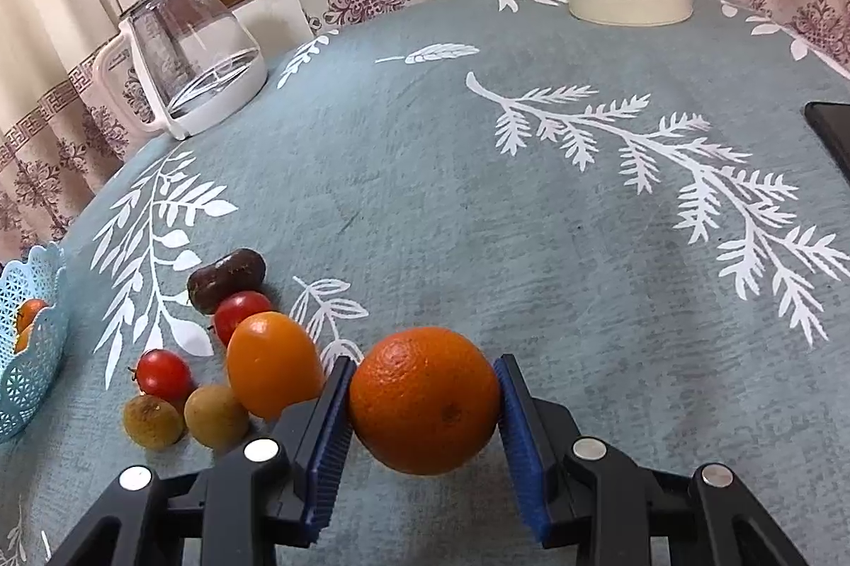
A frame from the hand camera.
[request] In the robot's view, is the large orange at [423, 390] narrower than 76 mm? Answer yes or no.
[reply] yes
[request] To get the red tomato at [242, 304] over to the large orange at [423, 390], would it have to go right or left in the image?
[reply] right
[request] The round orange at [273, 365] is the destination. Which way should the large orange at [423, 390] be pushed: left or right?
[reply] left
